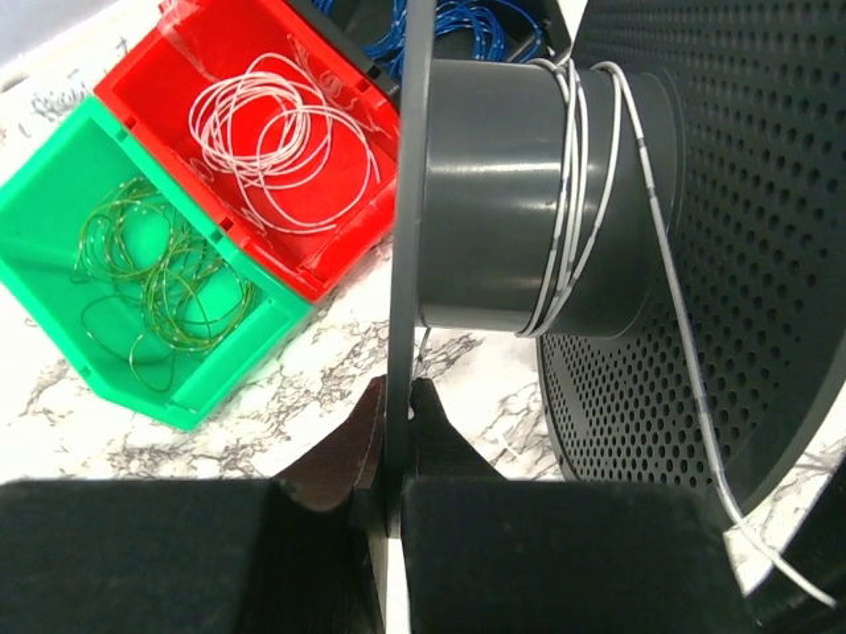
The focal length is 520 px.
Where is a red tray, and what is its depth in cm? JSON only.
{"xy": [204, 42], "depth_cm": 33.1}
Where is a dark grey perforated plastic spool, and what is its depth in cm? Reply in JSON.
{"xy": [756, 69], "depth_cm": 10.5}
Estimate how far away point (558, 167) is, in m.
0.13
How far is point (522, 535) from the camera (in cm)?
3.1
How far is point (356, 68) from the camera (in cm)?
30.0
